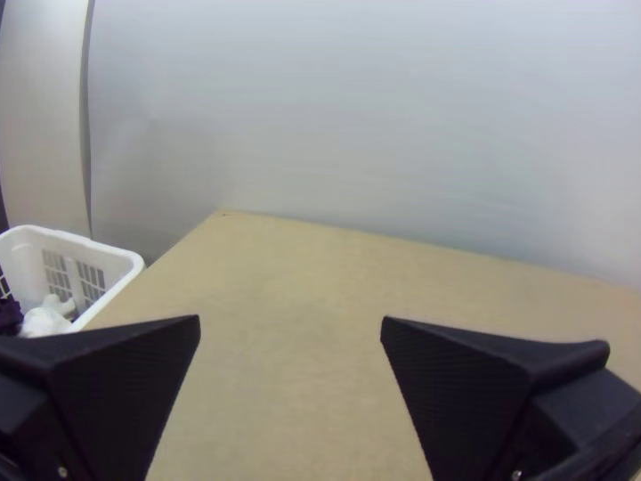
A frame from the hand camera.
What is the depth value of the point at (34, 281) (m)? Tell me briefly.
Depth: 0.431 metres.

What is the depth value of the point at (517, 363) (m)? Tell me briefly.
Depth: 0.048 metres.

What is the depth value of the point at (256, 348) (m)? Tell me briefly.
Depth: 0.284 metres.

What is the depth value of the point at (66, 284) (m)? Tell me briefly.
Depth: 0.443 metres.

